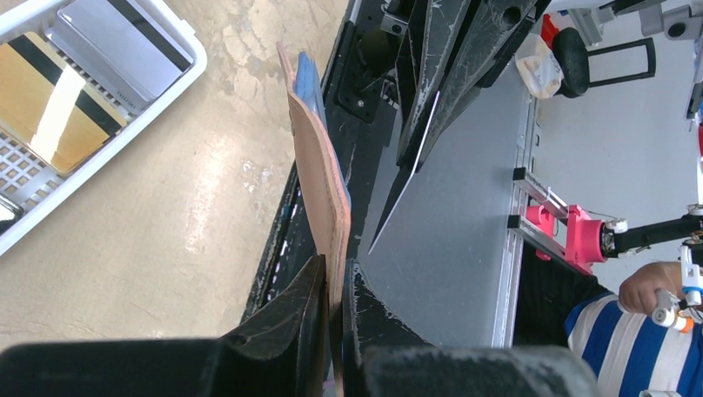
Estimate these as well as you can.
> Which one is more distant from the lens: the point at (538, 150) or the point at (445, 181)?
the point at (538, 150)
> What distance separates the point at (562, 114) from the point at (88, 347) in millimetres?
about 3001 millimeters
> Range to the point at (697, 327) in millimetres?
about 877 millimeters
